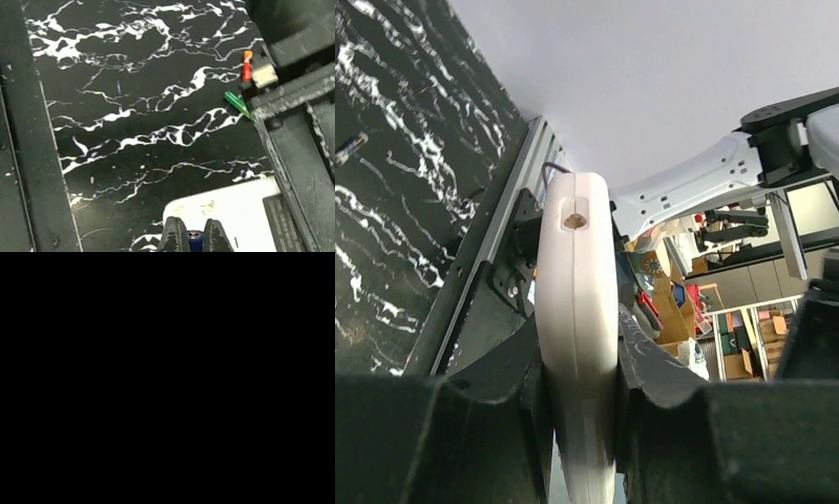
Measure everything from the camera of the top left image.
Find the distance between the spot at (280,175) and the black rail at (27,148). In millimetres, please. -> ~336 millimetres
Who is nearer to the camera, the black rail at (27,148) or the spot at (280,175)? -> The spot at (280,175)
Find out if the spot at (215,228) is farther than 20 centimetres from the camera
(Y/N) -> N
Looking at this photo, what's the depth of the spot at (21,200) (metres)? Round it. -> ~0.42 metres
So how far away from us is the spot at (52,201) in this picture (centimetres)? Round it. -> ~43 centimetres
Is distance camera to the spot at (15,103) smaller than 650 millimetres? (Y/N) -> Y
